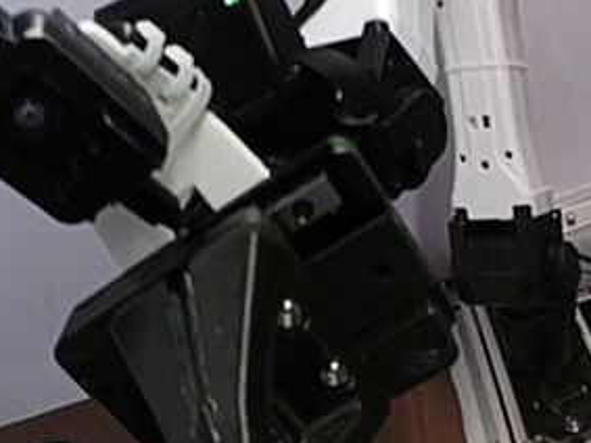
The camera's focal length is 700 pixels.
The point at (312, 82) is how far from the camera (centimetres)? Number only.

27

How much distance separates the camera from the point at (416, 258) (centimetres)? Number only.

18

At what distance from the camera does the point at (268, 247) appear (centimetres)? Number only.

16

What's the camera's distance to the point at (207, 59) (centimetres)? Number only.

23

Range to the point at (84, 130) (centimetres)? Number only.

15

